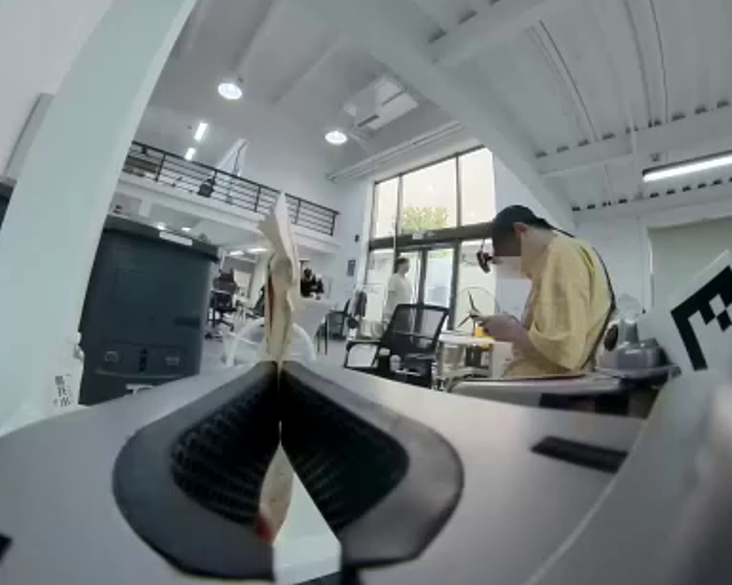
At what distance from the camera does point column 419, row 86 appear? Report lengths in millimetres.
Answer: 1648 millimetres.
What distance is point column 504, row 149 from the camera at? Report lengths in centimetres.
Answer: 235.9 centimetres.
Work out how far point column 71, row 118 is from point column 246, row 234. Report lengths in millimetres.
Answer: 6059 millimetres.
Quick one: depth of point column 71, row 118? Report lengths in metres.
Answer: 0.350 metres.
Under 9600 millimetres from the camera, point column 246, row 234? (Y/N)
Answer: Y.
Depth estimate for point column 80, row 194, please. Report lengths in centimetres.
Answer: 41.0 centimetres.
